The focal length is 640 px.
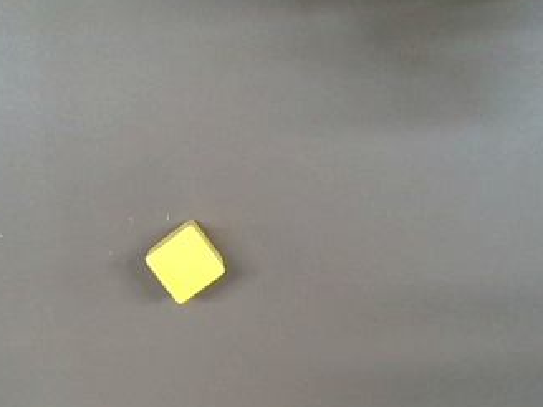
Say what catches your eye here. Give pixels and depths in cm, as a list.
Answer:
- block (186, 262): 52.2 cm

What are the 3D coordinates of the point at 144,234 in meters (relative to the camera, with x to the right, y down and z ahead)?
(-0.114, 0.028, 0.566)

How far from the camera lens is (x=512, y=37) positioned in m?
0.588

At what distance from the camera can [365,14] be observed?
0.573 m

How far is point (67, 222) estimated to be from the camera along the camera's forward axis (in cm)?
55.8

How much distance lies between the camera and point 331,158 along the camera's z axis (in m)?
0.579

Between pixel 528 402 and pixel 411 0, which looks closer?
pixel 411 0

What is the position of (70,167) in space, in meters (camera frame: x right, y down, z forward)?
(-0.178, -0.031, 0.555)

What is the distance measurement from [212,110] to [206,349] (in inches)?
8.51

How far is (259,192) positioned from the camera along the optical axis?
1.884 ft

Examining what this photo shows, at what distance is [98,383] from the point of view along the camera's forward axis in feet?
1.878

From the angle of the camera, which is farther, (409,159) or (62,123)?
(409,159)

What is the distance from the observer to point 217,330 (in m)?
0.581

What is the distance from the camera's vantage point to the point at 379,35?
0.575 m

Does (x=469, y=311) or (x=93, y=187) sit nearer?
(x=93, y=187)

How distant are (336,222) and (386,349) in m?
0.129

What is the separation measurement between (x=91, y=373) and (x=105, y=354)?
22 millimetres

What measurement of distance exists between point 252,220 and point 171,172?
0.083m
